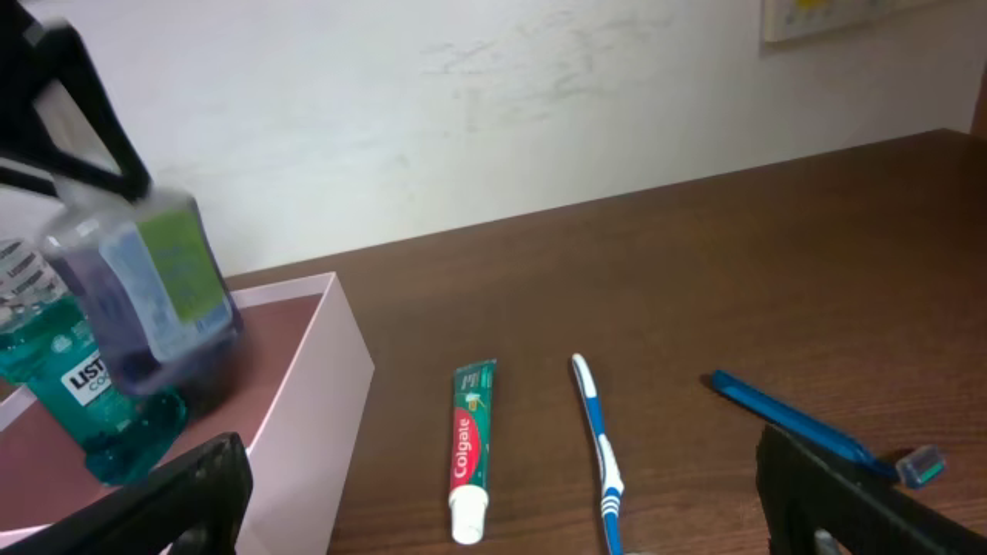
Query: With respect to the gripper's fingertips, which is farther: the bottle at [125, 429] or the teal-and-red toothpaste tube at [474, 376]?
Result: the bottle
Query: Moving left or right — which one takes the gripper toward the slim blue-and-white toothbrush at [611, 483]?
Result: right
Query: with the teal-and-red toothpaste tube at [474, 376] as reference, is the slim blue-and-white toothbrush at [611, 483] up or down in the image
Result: down
